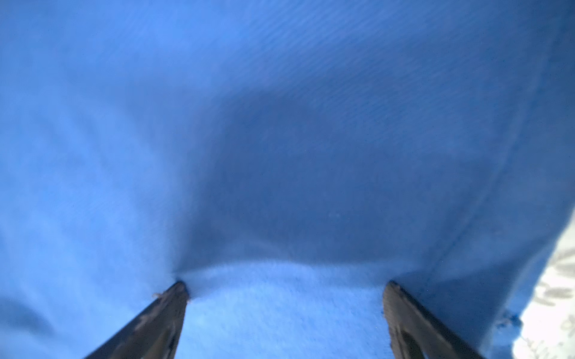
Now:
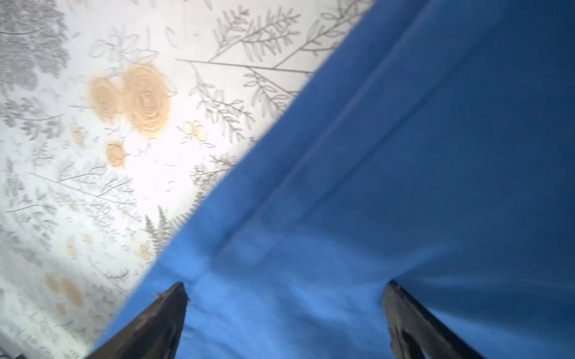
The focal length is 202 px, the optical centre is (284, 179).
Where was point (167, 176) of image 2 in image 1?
out of view
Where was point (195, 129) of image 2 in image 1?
out of view
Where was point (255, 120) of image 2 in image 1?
out of view
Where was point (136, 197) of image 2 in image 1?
out of view
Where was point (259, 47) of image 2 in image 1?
out of view
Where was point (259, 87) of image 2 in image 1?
out of view
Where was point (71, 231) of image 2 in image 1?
out of view
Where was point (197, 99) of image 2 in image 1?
out of view
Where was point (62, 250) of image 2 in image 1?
out of view
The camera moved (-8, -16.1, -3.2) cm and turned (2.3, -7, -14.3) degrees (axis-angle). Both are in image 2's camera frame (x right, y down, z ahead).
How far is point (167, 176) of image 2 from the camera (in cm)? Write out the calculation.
Same point in image 1: out of view, so can't triangulate
Depth ≈ 14.8 cm
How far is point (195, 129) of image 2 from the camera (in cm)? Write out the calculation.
Same point in image 1: out of view, so can't triangulate
Depth ≈ 13.2 cm
